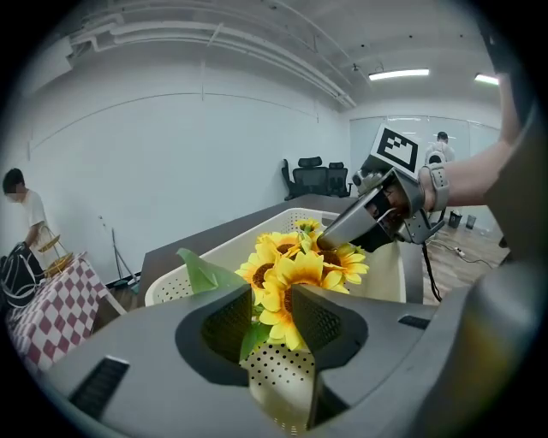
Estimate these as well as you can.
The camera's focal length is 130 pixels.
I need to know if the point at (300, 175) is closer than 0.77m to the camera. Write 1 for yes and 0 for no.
0
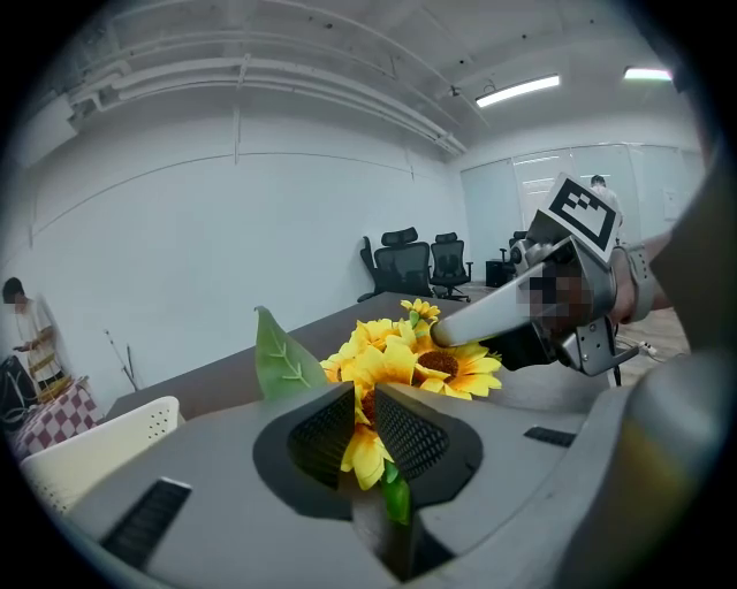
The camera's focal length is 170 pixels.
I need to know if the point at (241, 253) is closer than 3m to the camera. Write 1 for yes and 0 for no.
1
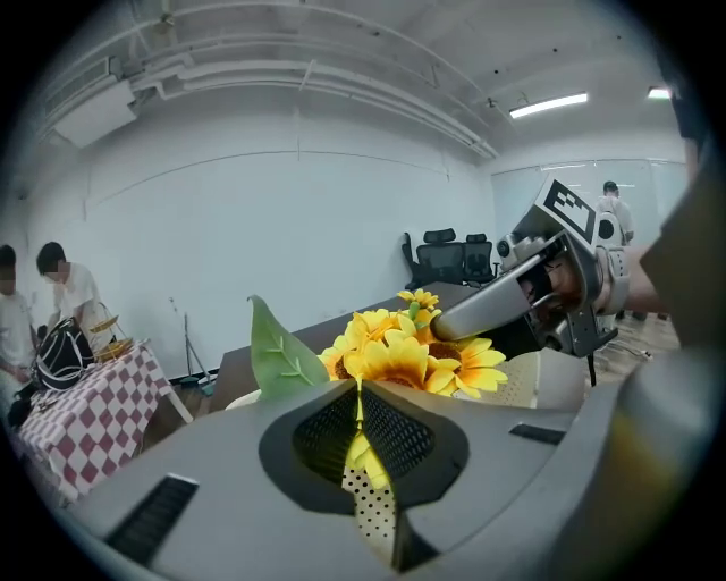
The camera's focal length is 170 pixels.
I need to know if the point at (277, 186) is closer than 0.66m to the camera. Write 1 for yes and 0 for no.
0
